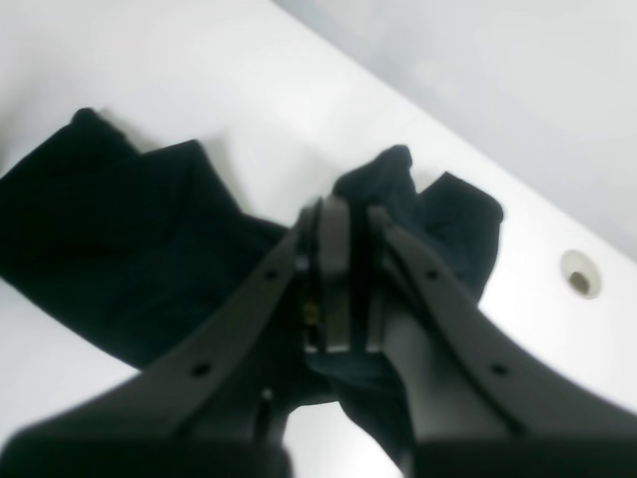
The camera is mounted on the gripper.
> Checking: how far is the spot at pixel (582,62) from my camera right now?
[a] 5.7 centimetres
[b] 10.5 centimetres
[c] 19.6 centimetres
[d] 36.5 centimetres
[d] 36.5 centimetres
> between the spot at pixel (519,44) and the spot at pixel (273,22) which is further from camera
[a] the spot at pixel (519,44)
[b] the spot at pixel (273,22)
[b] the spot at pixel (273,22)
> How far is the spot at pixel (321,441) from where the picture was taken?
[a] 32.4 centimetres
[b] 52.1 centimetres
[a] 32.4 centimetres
